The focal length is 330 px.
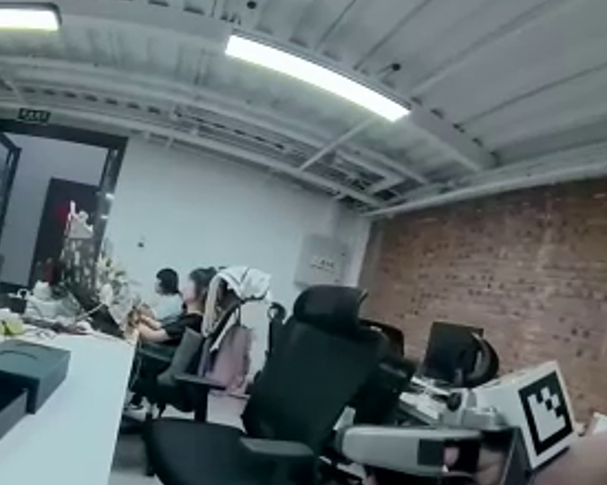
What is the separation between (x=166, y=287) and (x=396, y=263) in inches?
96.71

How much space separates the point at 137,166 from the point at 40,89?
1.403 meters

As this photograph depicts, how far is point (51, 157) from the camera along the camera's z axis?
3.404 m

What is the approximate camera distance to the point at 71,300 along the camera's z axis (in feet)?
4.383

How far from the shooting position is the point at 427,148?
133.19 inches

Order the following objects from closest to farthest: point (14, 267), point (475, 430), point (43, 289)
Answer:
1. point (475, 430)
2. point (43, 289)
3. point (14, 267)

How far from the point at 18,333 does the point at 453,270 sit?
3.294m

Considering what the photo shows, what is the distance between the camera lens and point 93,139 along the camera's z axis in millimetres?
3531

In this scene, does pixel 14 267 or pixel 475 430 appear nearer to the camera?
pixel 475 430

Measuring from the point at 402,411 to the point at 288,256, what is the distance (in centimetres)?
241.0

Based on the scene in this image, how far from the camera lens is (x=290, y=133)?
3.298 m

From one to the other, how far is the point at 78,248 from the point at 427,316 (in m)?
2.969

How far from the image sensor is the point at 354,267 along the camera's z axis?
4.376 meters

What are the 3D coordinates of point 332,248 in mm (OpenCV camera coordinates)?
(345, 63, 4310)

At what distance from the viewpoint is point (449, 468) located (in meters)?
0.224

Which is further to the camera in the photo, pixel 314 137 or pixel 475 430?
pixel 314 137

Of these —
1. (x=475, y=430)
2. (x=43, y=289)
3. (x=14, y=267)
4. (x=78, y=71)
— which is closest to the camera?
(x=475, y=430)

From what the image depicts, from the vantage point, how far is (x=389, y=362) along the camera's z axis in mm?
1791

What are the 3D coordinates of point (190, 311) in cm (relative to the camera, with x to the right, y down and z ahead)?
(-61.8, 37.4, 179.1)

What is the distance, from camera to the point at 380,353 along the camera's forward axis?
3.473 feet

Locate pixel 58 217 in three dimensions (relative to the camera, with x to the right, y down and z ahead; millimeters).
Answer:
(-2762, -486, 3316)

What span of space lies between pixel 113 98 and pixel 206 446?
358.1cm
